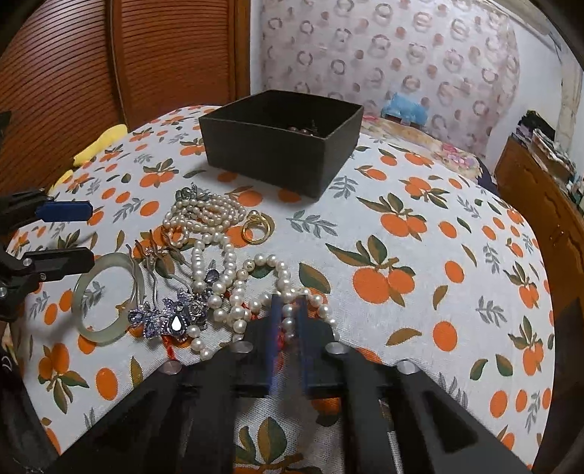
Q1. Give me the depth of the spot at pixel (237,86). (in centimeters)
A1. roughly 117.8 cm

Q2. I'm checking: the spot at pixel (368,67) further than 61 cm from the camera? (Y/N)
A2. Y

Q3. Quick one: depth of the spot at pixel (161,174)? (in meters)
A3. roughly 0.221 m

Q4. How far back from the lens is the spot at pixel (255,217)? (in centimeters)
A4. roughly 17.2 cm

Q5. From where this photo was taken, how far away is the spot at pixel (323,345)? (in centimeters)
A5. roughly 8.3 cm

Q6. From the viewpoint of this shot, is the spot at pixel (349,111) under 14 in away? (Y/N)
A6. Y

